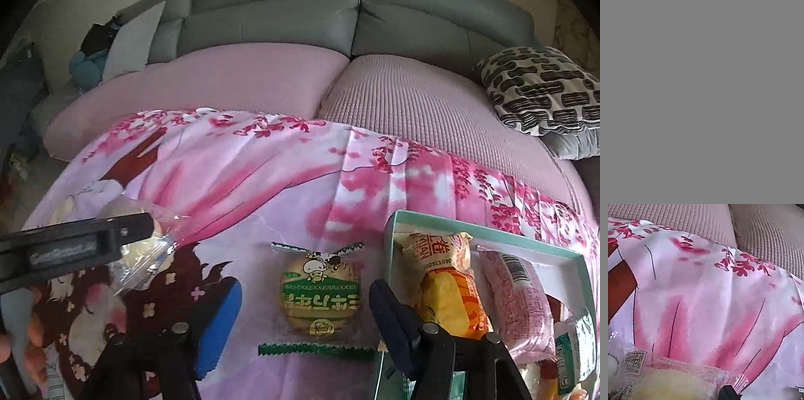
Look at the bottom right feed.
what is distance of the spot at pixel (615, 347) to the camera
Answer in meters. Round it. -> 0.13 meters.
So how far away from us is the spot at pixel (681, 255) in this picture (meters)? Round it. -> 0.23 meters.
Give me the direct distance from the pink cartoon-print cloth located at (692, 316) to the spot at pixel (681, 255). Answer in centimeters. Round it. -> 9 centimeters.
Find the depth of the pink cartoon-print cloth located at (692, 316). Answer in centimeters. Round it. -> 17 centimeters.
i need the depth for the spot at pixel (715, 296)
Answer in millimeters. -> 200 millimeters.
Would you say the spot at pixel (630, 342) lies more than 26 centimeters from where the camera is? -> Nope.
